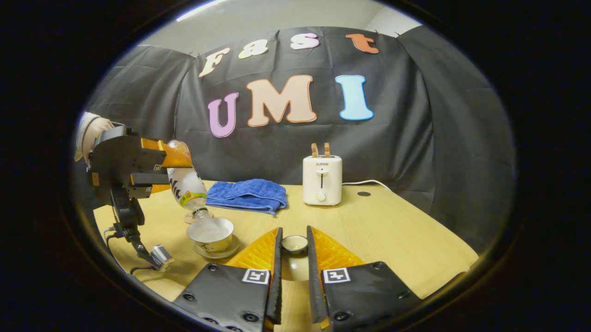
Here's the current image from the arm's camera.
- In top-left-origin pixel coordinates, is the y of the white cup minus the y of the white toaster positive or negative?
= positive
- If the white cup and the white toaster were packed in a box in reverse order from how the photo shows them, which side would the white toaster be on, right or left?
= left
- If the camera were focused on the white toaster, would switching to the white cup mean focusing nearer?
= yes
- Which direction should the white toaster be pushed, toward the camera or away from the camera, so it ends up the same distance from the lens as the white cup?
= toward the camera
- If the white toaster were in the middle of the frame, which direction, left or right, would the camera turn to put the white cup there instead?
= left
